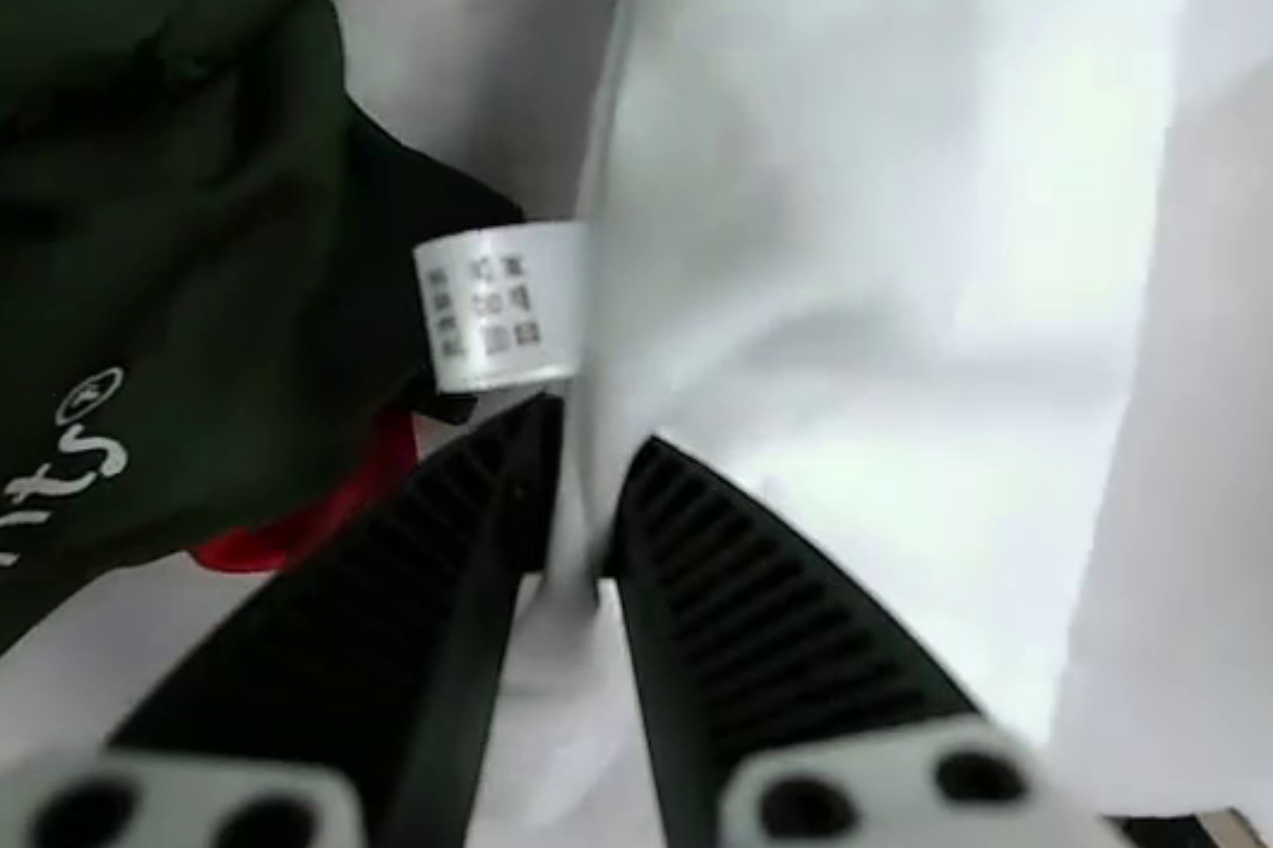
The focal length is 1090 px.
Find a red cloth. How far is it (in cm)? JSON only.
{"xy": [243, 551], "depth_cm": 18.2}
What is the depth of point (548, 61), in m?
0.19
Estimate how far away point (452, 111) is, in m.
0.20
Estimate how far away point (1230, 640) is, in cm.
22.4
